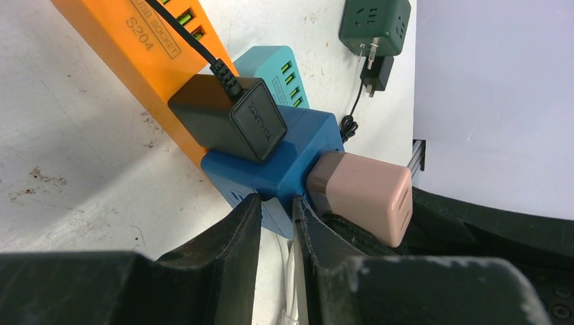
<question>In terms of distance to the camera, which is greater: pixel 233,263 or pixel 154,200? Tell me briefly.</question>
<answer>It's pixel 154,200.</answer>
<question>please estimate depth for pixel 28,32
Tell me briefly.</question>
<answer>12.5 centimetres.</answer>
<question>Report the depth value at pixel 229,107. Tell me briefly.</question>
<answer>12.2 centimetres.</answer>
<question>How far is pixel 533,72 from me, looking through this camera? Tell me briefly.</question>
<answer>Looks like 52.5 centimetres.</answer>
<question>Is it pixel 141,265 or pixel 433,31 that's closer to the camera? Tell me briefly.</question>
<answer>It's pixel 141,265.</answer>
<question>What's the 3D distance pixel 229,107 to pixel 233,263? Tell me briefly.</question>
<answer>roughly 7.0 centimetres</answer>
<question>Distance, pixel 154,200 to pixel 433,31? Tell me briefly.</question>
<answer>About 62.3 centimetres.</answer>
